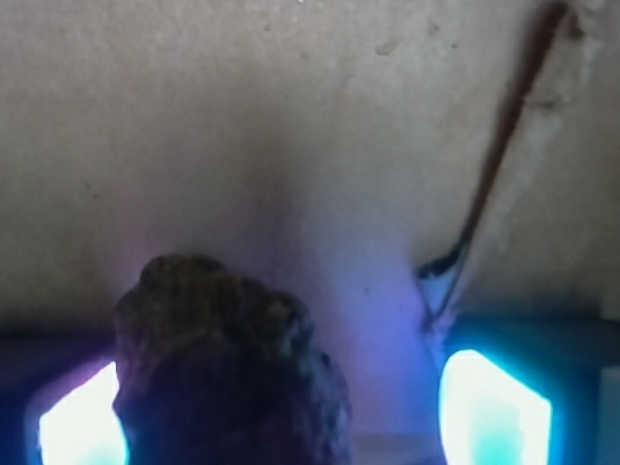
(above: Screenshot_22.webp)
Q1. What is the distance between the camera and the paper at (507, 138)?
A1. 57 millimeters

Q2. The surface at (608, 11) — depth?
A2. 52 millimeters

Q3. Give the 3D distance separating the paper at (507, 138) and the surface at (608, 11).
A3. 24 millimeters

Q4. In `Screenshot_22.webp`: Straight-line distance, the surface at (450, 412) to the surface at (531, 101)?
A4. 50 millimeters

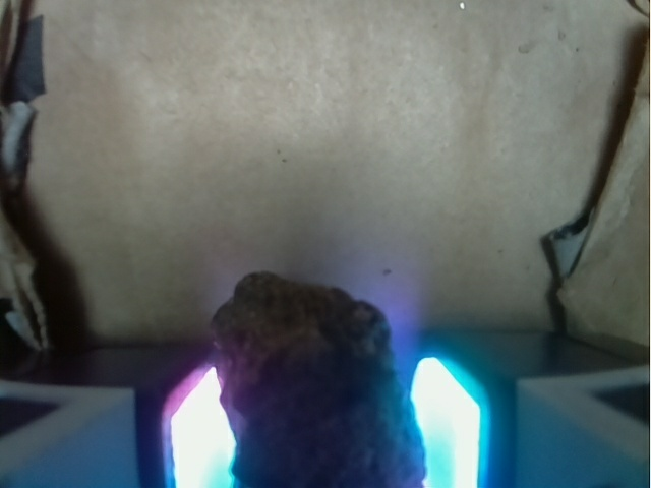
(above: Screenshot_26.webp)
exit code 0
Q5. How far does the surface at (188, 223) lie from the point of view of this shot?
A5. 60 millimeters

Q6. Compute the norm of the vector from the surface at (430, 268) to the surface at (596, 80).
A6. 45 millimeters

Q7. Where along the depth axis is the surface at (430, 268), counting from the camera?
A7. 61 millimeters

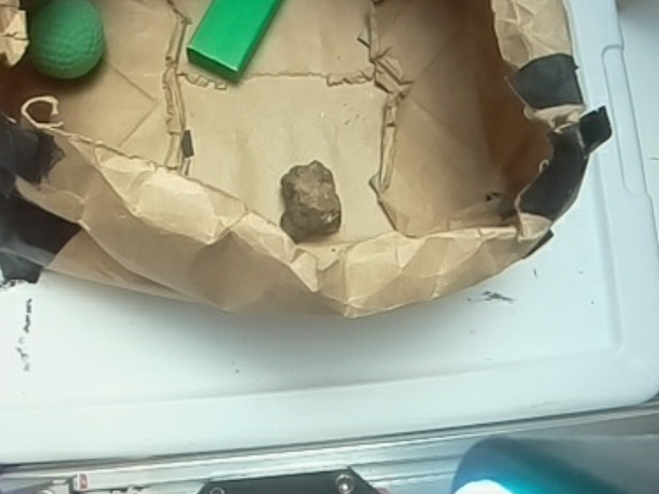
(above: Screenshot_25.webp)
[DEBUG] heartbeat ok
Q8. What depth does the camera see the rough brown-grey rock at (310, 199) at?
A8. 278 millimeters

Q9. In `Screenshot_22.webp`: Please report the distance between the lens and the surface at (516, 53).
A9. 54 millimeters

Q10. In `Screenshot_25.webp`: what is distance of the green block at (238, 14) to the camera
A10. 300 millimeters

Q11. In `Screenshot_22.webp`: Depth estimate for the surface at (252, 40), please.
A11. 48 millimeters

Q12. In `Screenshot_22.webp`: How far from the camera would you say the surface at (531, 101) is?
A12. 51 millimeters

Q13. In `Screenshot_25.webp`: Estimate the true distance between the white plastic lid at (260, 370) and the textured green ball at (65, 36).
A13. 189 millimeters

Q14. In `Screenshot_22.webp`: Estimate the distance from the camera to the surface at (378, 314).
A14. 62 millimeters

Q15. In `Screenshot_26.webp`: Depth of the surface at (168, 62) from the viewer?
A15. 53 millimeters

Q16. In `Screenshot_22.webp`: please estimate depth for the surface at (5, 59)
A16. 44 millimeters

